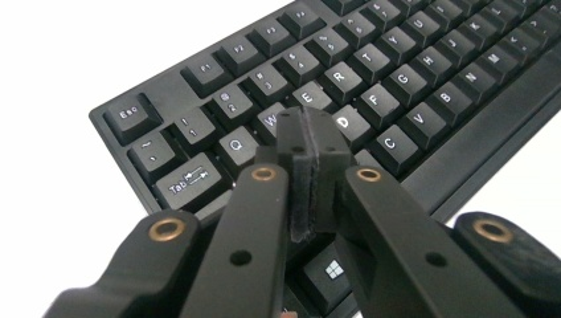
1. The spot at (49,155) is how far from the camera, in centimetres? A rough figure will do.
13 cm
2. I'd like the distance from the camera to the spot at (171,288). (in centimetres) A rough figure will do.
5 cm
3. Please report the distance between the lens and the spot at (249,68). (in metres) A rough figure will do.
0.13 m
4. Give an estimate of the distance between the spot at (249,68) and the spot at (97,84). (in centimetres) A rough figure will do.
8 cm
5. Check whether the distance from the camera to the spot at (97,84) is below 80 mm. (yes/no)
No
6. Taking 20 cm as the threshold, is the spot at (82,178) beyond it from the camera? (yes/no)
No
